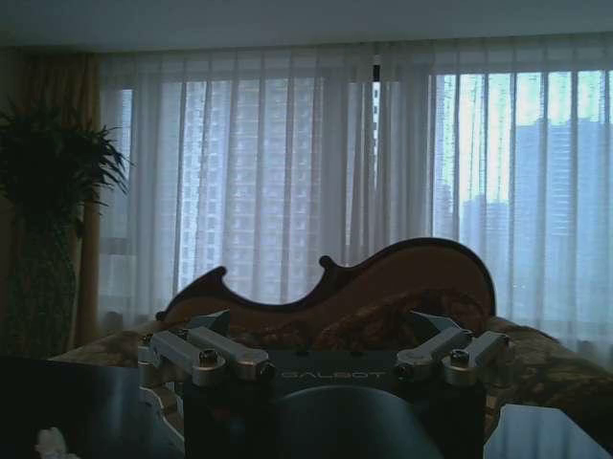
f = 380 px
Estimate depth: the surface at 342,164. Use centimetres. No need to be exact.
roughly 248 cm
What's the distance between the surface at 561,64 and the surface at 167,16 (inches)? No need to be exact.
roughly 94 in
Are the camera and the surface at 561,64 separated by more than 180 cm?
yes
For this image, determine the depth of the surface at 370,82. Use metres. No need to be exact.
roughly 2.47 m
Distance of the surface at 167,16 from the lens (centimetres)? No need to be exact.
roughly 205 cm
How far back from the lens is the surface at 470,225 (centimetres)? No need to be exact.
roughly 236 cm
